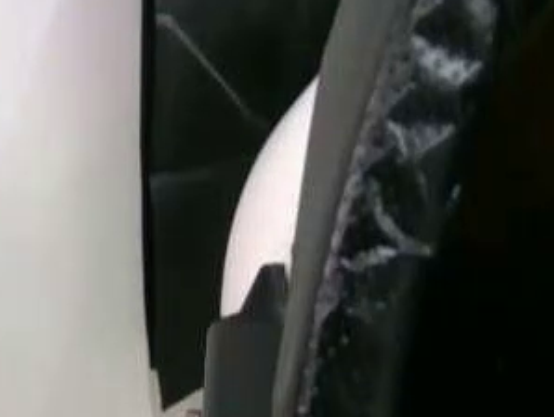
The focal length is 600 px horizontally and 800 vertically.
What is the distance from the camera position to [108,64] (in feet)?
1.18

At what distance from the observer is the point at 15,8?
1.095 ft

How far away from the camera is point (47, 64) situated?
1.137ft

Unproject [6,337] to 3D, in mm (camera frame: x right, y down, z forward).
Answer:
(-177, 63, 379)

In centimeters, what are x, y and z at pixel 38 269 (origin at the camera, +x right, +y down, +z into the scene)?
(-15.2, 2.9, 37.5)

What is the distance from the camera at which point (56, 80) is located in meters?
0.35

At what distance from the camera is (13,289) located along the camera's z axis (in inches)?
14.68

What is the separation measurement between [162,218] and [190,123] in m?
0.04

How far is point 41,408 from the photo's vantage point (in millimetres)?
401

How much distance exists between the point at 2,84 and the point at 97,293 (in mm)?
114

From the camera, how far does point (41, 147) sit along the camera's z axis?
357 millimetres

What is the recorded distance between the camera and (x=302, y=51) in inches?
13.98

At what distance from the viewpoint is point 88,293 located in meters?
0.39

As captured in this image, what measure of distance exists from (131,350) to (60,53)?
15.7 centimetres

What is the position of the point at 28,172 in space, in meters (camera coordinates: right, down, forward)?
(-0.149, -0.016, 0.358)
